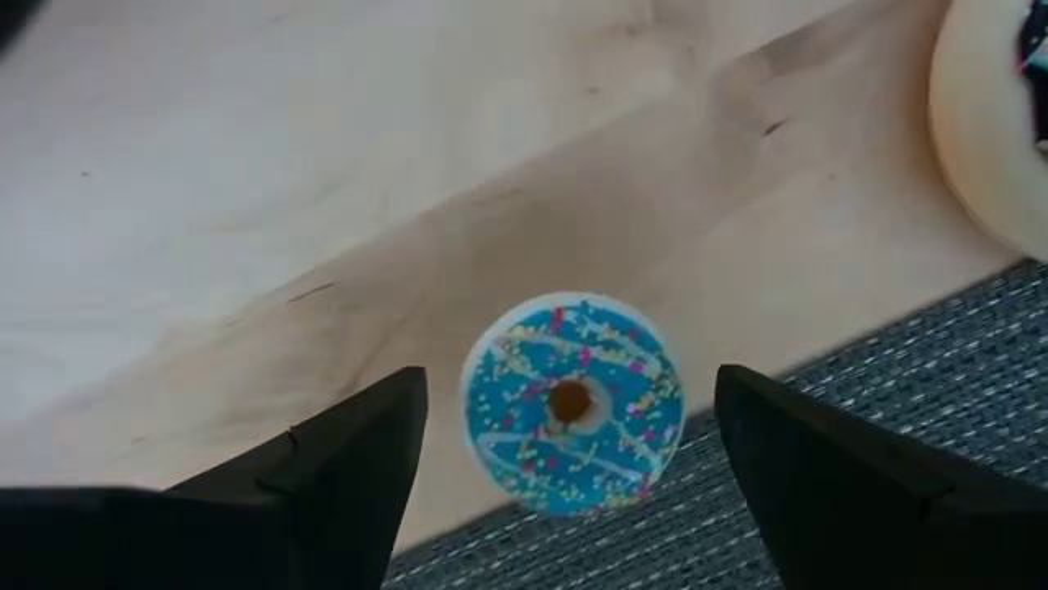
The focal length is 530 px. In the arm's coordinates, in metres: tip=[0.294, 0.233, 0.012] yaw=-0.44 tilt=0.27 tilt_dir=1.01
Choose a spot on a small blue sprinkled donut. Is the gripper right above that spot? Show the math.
Small blue sprinkled donut: at (570, 403)
Spot straight below the gripper: (576, 393)
Error right in the picture ≈ -0.001 m
Error up in the picture ≈ -0.002 m
Picture right, in the arm's axes = (cos(yaw), sin(yaw)) = (cos(-0.44), sin(-0.44)) = (0.905, -0.426)
Picture up, in the arm's axes = (-sin(yaw), cos(yaw)) = (0.426, 0.905)
Move = error right × picture right + error up × picture up = -0.001 × (0.905, -0.426) + (-0.002) × (0.426, 0.905) = (-0.002, -0.001) m
New position = tip + move = (0.294, 0.233) + (-0.002, -0.001) = (0.292, 0.232) m
Distance to move = √((-0.002)² + (-0.001)²) = 0.002 m
Lined up (within 0.02 m)? 0.002 < 0.02, so yes
